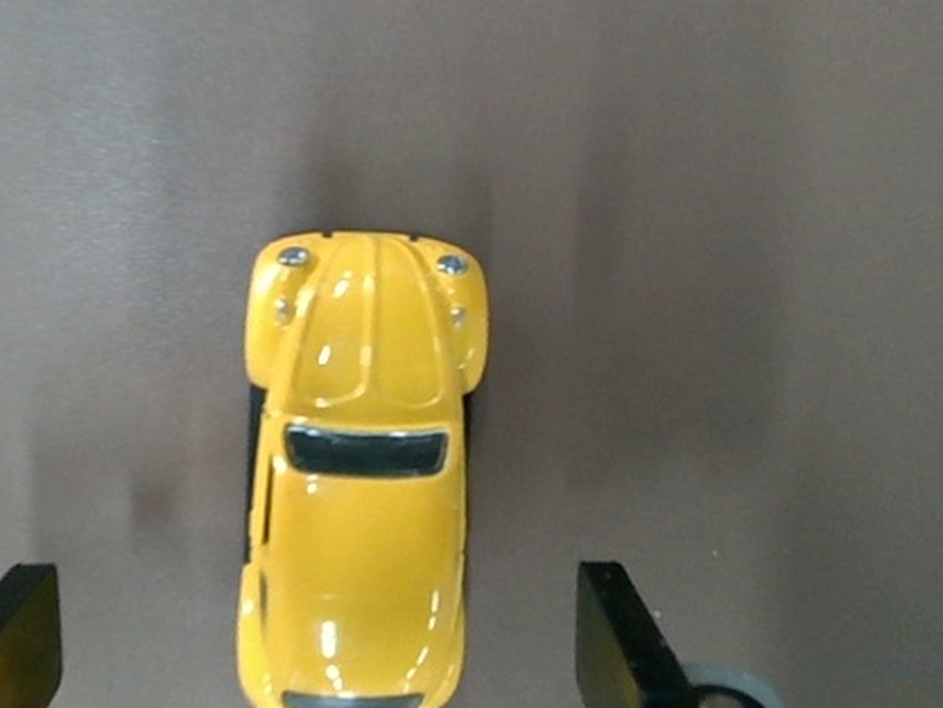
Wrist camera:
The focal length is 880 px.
### how much do i slide the jaws over and up or down so they're lined up on the small glossy yellow beetle car at 358,498
Roughly is fine.
Right by 7 millimeters, up by 18 millimeters

### Report the depth value at the small glossy yellow beetle car at 358,498. Roughly is fine.
156 millimeters

